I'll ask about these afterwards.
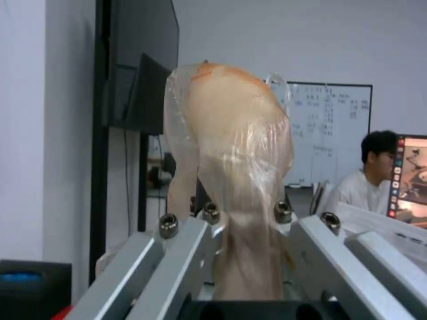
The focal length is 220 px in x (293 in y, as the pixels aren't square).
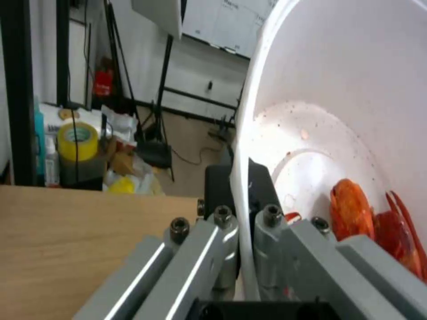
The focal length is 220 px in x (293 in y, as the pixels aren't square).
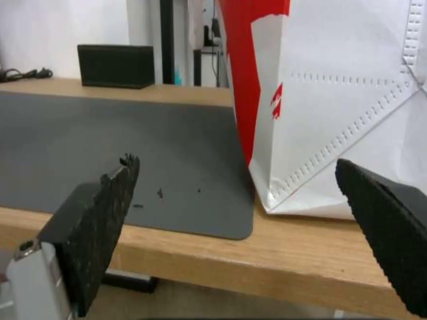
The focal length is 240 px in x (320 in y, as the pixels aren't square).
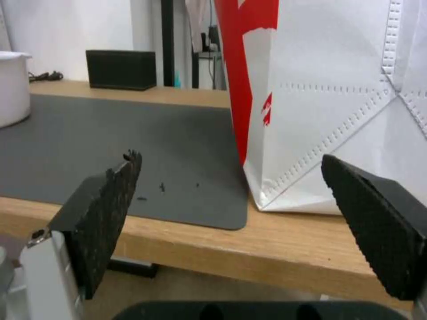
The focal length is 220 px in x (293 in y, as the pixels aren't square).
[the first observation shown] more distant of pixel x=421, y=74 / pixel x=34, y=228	pixel x=421, y=74
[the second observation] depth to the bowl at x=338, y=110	0.23 meters
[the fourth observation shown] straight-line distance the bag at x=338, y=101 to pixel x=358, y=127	0.03 meters
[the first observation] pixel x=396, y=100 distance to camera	2.70 meters
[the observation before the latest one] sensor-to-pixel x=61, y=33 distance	0.88 meters
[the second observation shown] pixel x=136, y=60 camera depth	2.51 meters
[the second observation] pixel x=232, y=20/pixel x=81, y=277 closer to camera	pixel x=81, y=277
